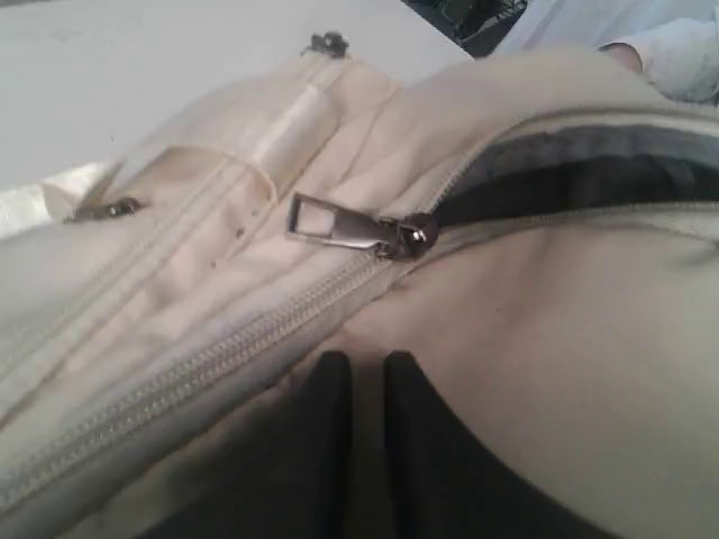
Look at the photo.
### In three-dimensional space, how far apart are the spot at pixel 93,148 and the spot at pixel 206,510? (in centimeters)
29.4 cm

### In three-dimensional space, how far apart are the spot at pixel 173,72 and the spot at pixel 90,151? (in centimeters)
10.9 cm

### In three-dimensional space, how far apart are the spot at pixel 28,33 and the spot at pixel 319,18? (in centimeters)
27.8 cm

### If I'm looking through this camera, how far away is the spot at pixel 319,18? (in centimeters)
55.6 cm

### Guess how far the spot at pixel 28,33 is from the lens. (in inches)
14.1 in

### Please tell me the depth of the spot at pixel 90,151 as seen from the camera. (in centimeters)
31.4 cm

